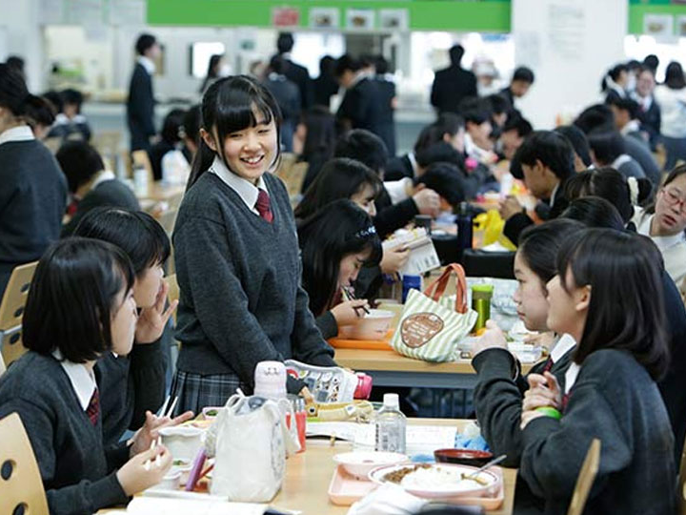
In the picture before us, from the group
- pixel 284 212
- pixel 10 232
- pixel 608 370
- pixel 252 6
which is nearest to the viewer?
pixel 608 370

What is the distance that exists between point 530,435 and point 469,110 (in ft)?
23.6

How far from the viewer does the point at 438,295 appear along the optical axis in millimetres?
3661

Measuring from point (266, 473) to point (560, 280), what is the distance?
0.65 metres

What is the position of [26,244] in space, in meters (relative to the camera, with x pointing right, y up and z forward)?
(-1.17, 0.05, 4.70)

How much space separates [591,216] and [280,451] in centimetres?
166

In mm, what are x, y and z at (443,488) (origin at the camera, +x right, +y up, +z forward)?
(176, -404, 2215)

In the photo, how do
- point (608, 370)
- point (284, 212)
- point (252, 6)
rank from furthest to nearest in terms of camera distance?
point (252, 6) → point (284, 212) → point (608, 370)

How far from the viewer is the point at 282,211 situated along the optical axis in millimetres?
3097

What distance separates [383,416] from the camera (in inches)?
102

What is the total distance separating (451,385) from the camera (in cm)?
353

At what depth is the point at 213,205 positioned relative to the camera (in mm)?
2900

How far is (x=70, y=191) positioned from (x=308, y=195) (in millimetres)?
1597

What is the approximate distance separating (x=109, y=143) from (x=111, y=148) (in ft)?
0.16

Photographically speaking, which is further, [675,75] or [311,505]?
[675,75]

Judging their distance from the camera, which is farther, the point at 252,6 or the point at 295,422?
the point at 252,6

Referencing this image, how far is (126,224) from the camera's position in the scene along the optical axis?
9.18ft

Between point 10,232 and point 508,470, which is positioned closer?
point 508,470

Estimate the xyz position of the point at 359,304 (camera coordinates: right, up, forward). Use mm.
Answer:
(49, -137, 3688)

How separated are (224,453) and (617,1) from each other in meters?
9.87

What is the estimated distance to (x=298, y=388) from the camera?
2.97m

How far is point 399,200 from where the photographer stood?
5.91 m

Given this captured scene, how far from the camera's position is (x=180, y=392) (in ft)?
9.99
